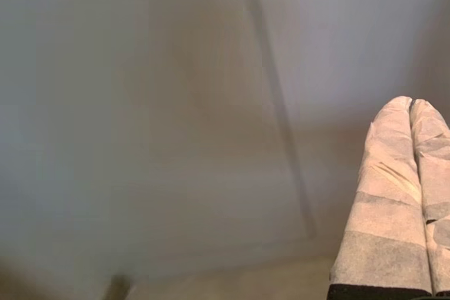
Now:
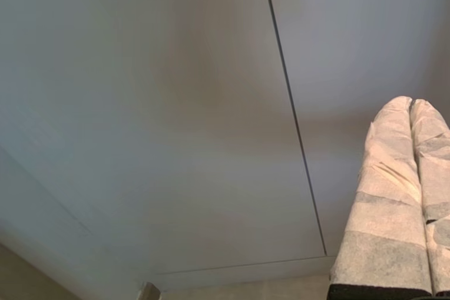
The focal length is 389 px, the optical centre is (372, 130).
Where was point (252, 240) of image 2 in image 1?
[229, 220]
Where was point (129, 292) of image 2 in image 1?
[92, 282]
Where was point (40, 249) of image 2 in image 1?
out of view
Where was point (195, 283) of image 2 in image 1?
[170, 271]
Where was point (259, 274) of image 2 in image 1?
[240, 261]
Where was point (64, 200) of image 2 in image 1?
out of view
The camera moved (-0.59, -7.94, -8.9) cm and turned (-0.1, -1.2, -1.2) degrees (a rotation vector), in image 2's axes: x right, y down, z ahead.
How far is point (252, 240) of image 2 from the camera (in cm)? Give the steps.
Same point in image 1: (229, 220)
Lens distortion: small
Without the rotation = (229, 220) rotated by (0.1, 1.2, 1.2) degrees = (236, 216)
Disparity in y = 216 - 240 = -24 px
Pixels from centre = 216 - 130 = 86 px
Depth = (focal length * move down - pixels from centre * move ahead) / disparity = (389 * (-7.94) - 86 * (-8.9)) / (-24) = (-3088.66 - (-765.4)) / (-24) = -2323.26 / (-24) = 96.8 cm
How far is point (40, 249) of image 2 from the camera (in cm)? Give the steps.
Same point in image 1: out of view, so can't triangulate
Estimated depth ≈ 71.1 cm
